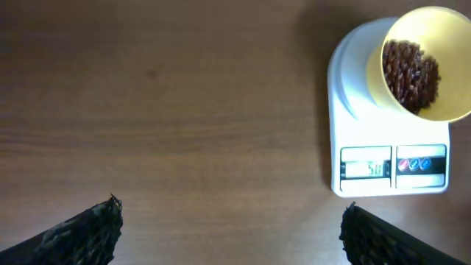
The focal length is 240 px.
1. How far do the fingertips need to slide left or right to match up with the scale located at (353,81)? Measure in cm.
Right by 14.0 centimetres.
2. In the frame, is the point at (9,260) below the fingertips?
Yes.
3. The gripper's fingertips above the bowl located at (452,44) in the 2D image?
No.
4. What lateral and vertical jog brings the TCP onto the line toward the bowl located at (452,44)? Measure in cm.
Right by 24.1 centimetres, up by 4.5 centimetres.
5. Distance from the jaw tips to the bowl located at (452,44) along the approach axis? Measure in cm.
Roughly 20.9 centimetres.
